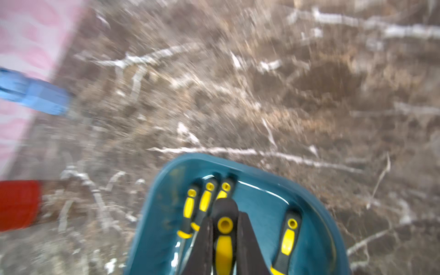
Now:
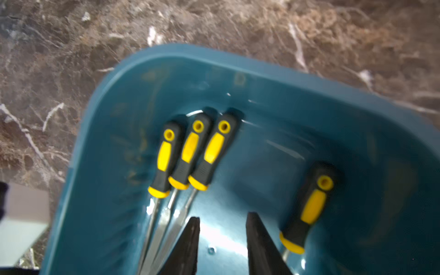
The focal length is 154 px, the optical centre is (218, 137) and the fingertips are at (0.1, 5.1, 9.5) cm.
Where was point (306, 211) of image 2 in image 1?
[283, 245]
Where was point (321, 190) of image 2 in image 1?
[290, 229]
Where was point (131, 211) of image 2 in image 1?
[164, 250]
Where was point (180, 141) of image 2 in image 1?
[198, 196]
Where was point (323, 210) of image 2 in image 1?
[294, 243]
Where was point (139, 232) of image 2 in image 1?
[170, 268]
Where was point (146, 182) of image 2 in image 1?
[176, 227]
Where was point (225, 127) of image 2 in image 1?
[227, 186]
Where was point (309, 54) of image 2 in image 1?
[276, 136]
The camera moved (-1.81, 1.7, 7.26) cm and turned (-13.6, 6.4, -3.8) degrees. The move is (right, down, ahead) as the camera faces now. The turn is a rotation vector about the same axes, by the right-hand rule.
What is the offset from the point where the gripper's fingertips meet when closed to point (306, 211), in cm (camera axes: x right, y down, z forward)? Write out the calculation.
Same point in image 1: (283, 245)
Lens distortion: small
With the camera's turn undone = (283, 245) rotated by (13.6, -6.4, 3.8) degrees = (252, 198)
Parallax in x = 252 - 306 = -54 px
Pixels from centre = 252 - 218 = 34 px
Depth = (focal length * move right - pixels from centre * move ahead) / parallax = (154 * (-1.81) - 34 * 7.26) / (-54) = (-278.74 - 246.84) / (-54) = -525.58 / (-54) = 9.7 cm
Right of the camera ≈ 5.6 cm
Down from the camera ≈ 4.4 cm
Offset = (right, down, depth) - fingertips = (5.6, 4.4, 9.7) - (0.1, 5.1, 9.5) = (5.5, -0.7, 0.2) cm
Between the fingers? no
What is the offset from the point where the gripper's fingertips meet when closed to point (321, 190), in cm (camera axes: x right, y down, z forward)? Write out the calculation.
Same point in image 1: (290, 229)
Lens distortion: small
With the camera's turn undone = (290, 229) rotated by (13.6, -6.4, 3.8) degrees = (260, 186)
Parallax in x = 260 - 321 = -61 px
Pixels from centre = 260 - 218 = 42 px
Depth = (focal length * move right - pixels from centre * move ahead) / parallax = (154 * (-1.81) - 42 * 7.26) / (-61) = (-278.74 - 304.92) / (-61) = -583.66 / (-61) = 9.6 cm
Right of the camera ≈ 6.4 cm
Down from the camera ≈ 3.0 cm
Offset = (right, down, depth) - fingertips = (6.4, 3.0, 9.6) - (0.1, 5.1, 9.5) = (6.3, -2.1, 0.1) cm
Between the fingers? no
